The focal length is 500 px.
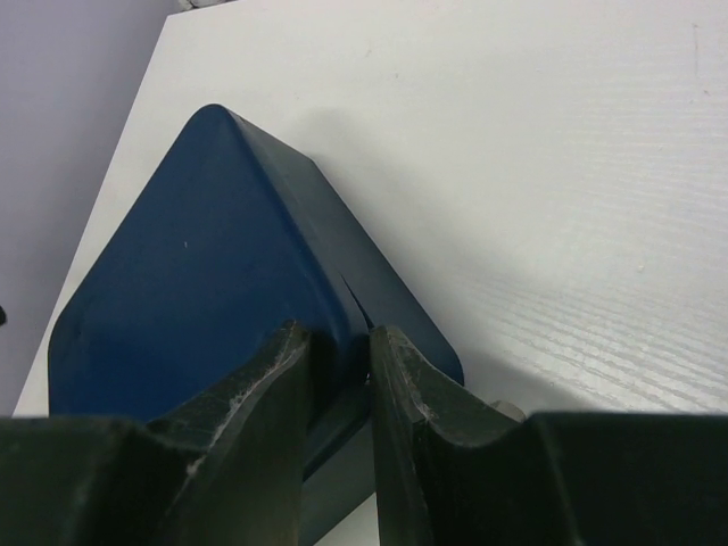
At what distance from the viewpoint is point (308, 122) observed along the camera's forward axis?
0.289m

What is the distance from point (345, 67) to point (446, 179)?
11.0 centimetres

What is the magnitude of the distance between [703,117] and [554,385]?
3.86 inches

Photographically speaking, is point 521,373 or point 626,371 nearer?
point 626,371

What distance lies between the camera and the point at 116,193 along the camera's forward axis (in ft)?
1.462

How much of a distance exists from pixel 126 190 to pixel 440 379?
1.361 feet

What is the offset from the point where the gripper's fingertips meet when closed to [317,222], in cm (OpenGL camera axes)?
(-1.0, 3.7, -3.6)

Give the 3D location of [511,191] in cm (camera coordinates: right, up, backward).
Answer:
(5.7, 3.2, -19.4)

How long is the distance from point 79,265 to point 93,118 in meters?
0.158

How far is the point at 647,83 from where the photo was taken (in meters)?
0.172

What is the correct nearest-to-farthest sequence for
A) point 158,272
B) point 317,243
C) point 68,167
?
point 317,243 < point 158,272 < point 68,167

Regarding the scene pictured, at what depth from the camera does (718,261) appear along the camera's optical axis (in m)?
0.146

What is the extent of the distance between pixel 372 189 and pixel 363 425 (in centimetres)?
13.2

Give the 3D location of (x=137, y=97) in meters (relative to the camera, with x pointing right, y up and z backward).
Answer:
(-0.225, 0.175, -0.480)

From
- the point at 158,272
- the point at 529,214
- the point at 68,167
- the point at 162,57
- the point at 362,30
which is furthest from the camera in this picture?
the point at 68,167

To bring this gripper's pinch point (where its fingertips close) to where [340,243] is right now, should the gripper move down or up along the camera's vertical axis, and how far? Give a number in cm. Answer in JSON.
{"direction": "up", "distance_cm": 2.9}

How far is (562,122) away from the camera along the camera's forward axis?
189mm

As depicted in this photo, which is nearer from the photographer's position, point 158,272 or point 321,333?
point 321,333

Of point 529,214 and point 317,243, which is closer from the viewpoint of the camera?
point 317,243

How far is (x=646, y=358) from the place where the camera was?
15.1cm

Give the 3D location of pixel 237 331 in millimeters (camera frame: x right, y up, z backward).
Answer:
(-44, -20, -169)

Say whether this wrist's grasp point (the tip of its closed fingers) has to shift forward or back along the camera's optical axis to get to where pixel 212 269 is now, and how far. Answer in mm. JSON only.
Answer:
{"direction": "forward", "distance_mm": 41}

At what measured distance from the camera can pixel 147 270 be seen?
8.90 inches

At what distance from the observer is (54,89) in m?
0.473

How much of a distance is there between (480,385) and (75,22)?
52.1 cm

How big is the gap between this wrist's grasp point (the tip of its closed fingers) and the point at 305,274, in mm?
21

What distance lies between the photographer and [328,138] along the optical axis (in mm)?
274
